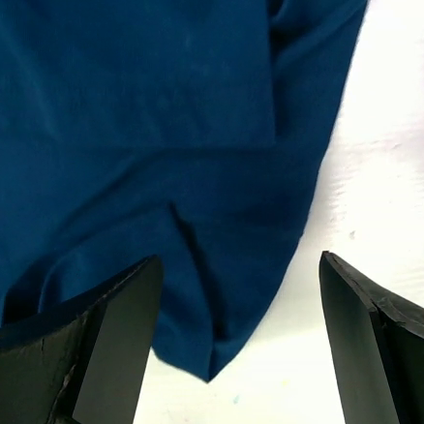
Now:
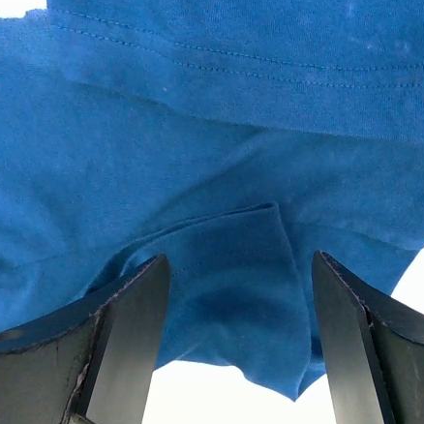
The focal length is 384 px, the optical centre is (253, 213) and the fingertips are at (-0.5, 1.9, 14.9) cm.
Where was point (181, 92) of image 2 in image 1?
[57, 126]
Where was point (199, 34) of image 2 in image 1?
[61, 78]
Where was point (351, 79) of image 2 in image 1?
[195, 100]
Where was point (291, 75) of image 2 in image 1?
[145, 102]
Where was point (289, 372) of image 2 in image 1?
[198, 355]
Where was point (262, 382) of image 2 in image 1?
[177, 366]
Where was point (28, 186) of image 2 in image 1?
out of view
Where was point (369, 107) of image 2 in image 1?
[211, 121]
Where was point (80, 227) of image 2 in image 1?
[8, 244]
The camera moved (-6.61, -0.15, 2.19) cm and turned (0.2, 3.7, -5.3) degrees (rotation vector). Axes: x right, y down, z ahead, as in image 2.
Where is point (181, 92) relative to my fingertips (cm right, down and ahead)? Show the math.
In image 1: (57, 126)
Lens distortion: small
Without the rotation = (57, 126) rotated by (-0.2, -3.7, 5.3) degrees = (34, 105)
Parallax in x = 34 - 181 = -147 px
Pixels from centre = 34 - 253 = -219 px
Depth = (focal length * move right - pixels from centre * move ahead) / parallax = (384 * (-6.61) - (-219) * 2.19) / (-147) = (-2538.24 - (-479.61)) / (-147) = -2058.63 / (-147) = 14.0 cm
Right of the camera = (x - centre x) * depth / focal length = (181 - 253) * 14.0 / 384 = -2.6 cm
Down from the camera = (y - centre y) * depth / focal length = (92 - 213) * 14.0 / 384 = -4.4 cm
Offset = (right, down, depth) - fingertips = (-2.6, -4.4, 14.0) - (-0.5, 1.9, 14.9) = (-2.1, -6.3, -0.9) cm
Between the fingers? no
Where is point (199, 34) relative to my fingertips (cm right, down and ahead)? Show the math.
In image 1: (61, 78)
Lens distortion: small
Without the rotation = (61, 78) rotated by (-0.2, -3.7, 5.3) degrees = (43, 56)
Parallax in x = 43 - 199 = -156 px
Pixels from centre = 43 - 253 = -210 px
Depth = (focal length * move right - pixels from centre * move ahead) / parallax = (384 * (-6.61) - (-210) * 2.19) / (-156) = (-2538.24 - (-459.9)) / (-156) = -2078.34 / (-156) = 13.3 cm
Right of the camera = (x - centre x) * depth / focal length = (199 - 253) * 13.3 / 384 = -1.9 cm
Down from the camera = (y - centre y) * depth / focal length = (34 - 213) * 13.3 / 384 = -6.2 cm
Offset = (right, down, depth) - fingertips = (-1.9, -6.2, 13.3) - (-0.5, 1.9, 14.9) = (-1.4, -8.1, -1.6) cm
Between the fingers? no
